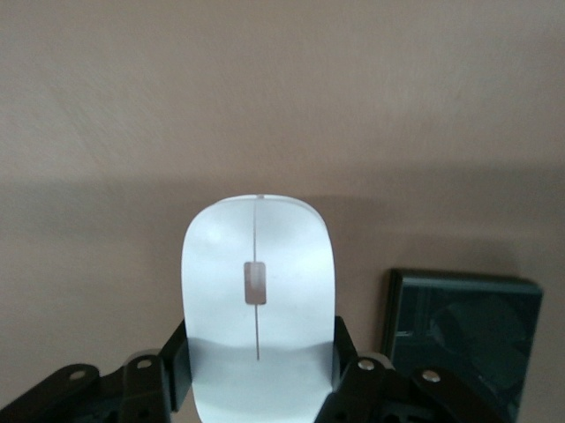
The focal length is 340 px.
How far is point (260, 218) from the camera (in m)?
0.12
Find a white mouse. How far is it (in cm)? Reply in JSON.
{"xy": [259, 279], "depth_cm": 12.4}
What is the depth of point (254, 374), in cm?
13.2
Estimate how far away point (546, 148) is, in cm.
17.0
